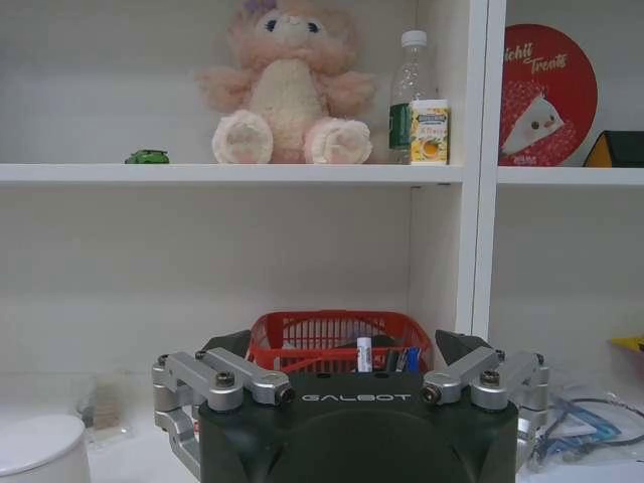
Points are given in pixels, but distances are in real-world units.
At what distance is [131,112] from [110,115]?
3.6cm

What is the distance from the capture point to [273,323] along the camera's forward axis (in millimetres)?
668

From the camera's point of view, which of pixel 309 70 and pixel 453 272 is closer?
pixel 453 272

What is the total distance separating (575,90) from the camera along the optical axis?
58.1cm

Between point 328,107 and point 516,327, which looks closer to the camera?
point 328,107

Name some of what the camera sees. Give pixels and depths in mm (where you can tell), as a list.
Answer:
- teddy bear (284,85): 533 mm
- red basket (339,341)

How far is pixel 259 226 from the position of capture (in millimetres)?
676

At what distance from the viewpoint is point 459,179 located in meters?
0.434

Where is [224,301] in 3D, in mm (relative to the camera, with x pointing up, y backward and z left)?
(-95, -691, 170)

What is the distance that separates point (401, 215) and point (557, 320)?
34.3cm

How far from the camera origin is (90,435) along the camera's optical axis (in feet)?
1.685

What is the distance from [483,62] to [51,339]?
791mm

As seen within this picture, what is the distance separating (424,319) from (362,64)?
0.417 metres

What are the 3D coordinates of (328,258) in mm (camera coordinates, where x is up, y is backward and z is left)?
(-19, -685, -10)

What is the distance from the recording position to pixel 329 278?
69.0 cm

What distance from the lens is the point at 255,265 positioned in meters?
0.684

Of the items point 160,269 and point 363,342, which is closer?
point 363,342

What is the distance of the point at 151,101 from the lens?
2.130 ft
